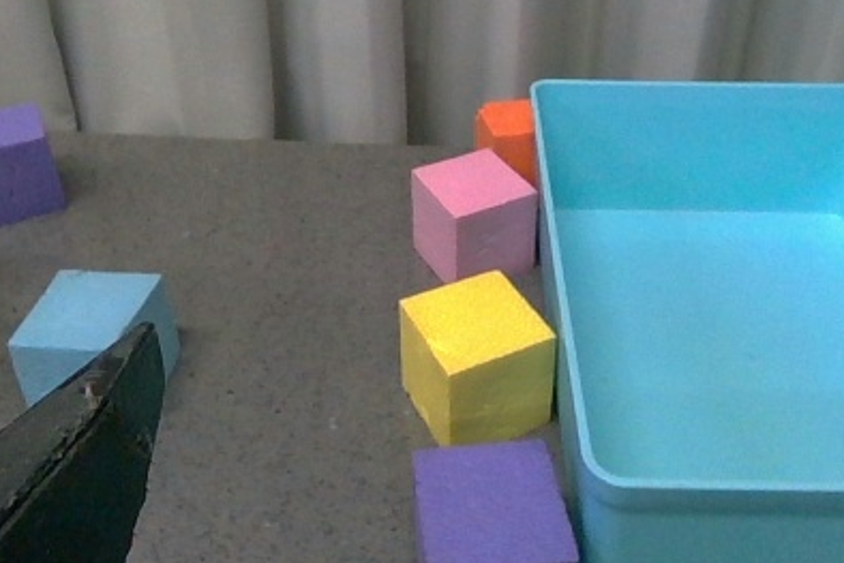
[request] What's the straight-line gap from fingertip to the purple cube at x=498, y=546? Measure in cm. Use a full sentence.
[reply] Measured at the fingertips, my distance to the purple cube at x=498, y=546 is 25.2 centimeters.
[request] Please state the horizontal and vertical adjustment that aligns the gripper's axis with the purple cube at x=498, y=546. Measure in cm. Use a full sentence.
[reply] To center the purple cube at x=498, y=546 on the tool axis, the gripper moves 1.9 centimeters right and 21.7 centimeters down.
